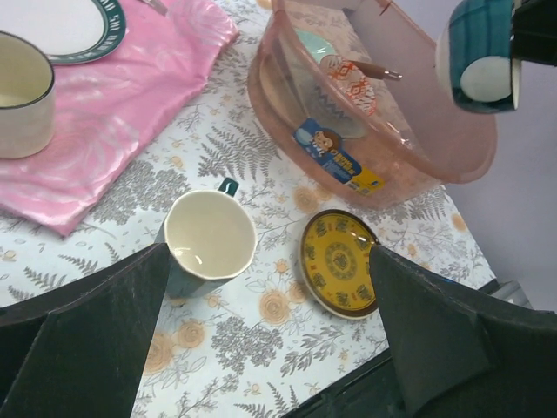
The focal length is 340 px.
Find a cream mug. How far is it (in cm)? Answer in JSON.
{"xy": [26, 70], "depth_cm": 32.6}
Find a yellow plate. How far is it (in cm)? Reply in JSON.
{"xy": [337, 241], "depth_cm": 49.1}
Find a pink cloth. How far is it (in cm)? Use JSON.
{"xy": [117, 100], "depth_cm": 42.0}
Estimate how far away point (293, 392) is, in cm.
38.0
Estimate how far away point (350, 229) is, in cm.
50.9
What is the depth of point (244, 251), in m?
0.305
